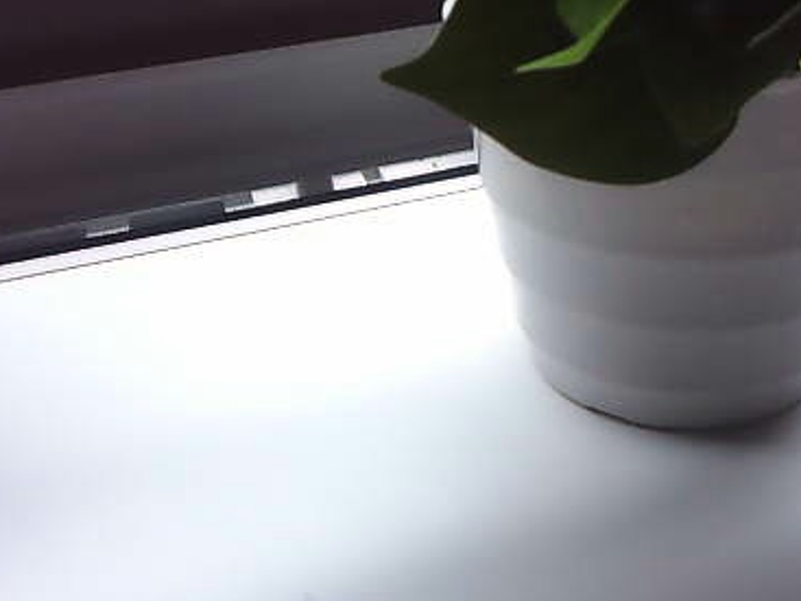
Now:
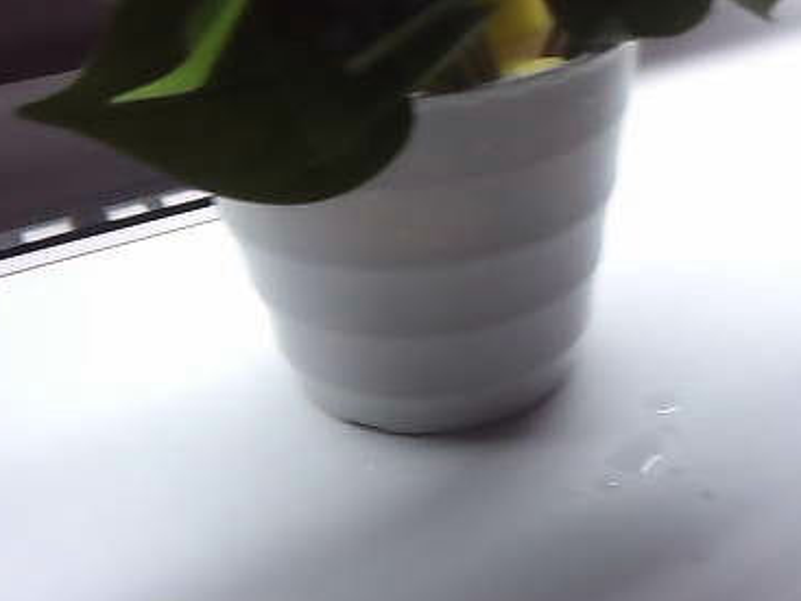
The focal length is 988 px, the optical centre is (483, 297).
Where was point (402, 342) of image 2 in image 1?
[660, 334]
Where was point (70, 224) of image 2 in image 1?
[299, 189]
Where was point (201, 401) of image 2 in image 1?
[437, 372]
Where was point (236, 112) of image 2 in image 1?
[582, 87]
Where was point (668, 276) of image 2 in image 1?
out of view
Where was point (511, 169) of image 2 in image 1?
out of view
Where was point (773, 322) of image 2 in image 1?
out of view
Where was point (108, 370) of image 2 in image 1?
[345, 333]
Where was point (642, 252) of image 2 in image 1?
out of view
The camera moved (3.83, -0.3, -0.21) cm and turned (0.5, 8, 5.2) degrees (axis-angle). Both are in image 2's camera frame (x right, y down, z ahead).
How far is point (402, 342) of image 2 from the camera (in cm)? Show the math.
Same point in image 1: (660, 334)
Lens distortion: small
Without the rotation = (660, 334) rotated by (-0.5, -8, -5.2) degrees = (523, 332)
Shift in x = 523 - 402 = 121 px
Pixels from centre = 523 - 483 = 40 px
Depth = (focal length × move right - pixels from centre × move ahead) / shift = (988 × 3.83 - 40 × (-0.21)) / 121 = (3784.04 - (-8.4)) / 121 = 3792.44 / 121 = 31.3 cm
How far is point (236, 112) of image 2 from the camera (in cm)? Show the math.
Same point in image 1: (582, 87)
Lens distortion: small
Without the rotation = (582, 87) rotated by (-0.5, -8, -5.2) degrees = (425, 95)
Shift in x = 425 - 236 = 189 px
Pixels from centre = 425 - 483 = -58 px
Depth = (focal length × move right - pixels from centre × move ahead) / shift = (988 × 3.83 - (-58) × (-0.21)) / 189 = (3784.04 - 12.18) / 189 = 3771.86 / 189 = 20.0 cm
